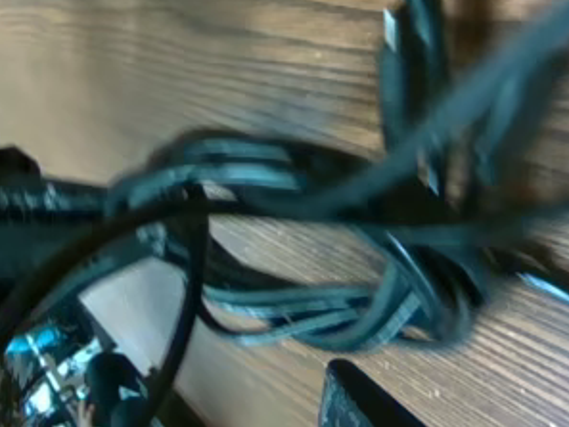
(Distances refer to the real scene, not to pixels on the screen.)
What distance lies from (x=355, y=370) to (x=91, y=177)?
1.317 feet

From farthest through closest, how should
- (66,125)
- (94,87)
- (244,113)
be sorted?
(66,125), (94,87), (244,113)

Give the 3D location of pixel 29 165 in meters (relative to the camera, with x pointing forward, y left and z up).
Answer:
(0.228, 0.099, 0.018)

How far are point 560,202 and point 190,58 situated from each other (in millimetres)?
147

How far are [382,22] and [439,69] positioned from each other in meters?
0.02

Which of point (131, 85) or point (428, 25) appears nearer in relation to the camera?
point (428, 25)

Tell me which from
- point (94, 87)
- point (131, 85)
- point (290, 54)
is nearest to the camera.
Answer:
point (290, 54)

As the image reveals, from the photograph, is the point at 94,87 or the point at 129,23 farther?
the point at 94,87

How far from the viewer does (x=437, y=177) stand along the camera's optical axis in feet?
0.50

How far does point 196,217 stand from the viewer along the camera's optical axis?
15.7 cm

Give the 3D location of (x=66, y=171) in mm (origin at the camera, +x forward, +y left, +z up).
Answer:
(523, 192, 36)

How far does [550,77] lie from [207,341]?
0.30 meters

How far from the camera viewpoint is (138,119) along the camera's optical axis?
0.31 metres

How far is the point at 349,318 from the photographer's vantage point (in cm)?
18.6

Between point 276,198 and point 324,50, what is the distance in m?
0.05

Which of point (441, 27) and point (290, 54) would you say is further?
point (290, 54)

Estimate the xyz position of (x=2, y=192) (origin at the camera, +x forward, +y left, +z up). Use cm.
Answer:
(16.2, 7.8, 0.5)

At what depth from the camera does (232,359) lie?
0.37 meters

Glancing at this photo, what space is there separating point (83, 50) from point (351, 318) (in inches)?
9.24

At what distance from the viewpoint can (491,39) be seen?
13.1cm

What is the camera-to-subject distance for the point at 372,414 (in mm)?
78

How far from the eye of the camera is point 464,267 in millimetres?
155

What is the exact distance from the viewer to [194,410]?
51.7 centimetres
